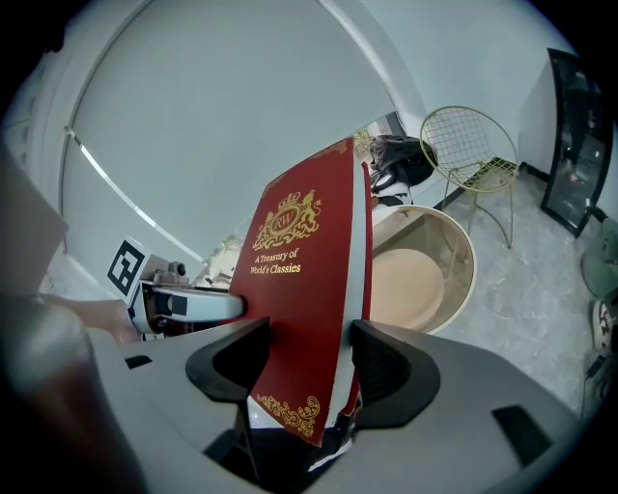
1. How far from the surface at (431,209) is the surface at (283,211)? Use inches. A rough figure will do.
About 27 inches, straight-line.
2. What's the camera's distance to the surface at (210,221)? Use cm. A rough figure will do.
It's 88 centimetres away.
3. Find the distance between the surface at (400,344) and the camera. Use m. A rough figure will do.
The surface at (400,344) sits about 0.06 metres away.
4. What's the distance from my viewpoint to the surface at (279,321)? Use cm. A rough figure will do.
That's 11 centimetres.
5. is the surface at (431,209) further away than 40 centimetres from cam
yes
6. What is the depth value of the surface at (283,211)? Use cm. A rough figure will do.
15 centimetres from the camera.
